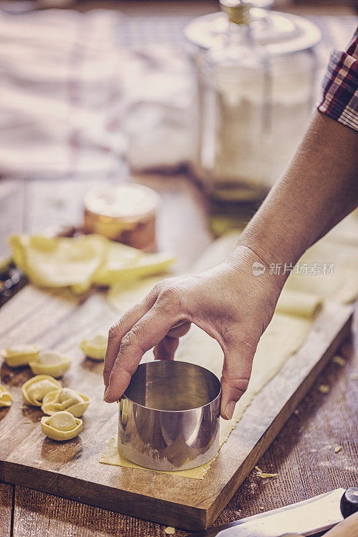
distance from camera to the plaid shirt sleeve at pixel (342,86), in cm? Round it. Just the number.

81

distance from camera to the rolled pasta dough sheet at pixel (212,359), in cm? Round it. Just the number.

93

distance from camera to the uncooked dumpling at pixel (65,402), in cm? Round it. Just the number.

83

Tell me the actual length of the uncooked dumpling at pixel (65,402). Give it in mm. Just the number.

39

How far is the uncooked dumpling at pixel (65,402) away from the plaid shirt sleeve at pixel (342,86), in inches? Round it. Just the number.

14

